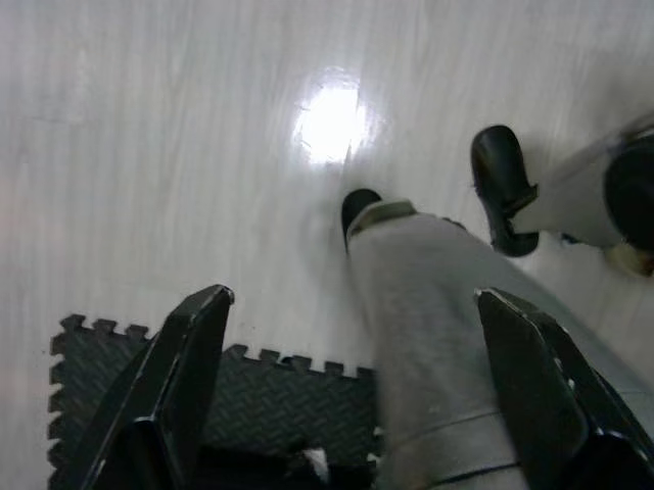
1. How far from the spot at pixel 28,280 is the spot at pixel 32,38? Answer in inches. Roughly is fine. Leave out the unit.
14
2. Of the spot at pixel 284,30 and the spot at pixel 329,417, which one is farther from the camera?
spot at pixel 329,417
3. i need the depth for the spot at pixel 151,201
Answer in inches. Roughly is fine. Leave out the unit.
25
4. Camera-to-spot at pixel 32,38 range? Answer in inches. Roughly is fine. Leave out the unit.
24
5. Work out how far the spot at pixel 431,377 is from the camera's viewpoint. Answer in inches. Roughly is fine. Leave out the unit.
5
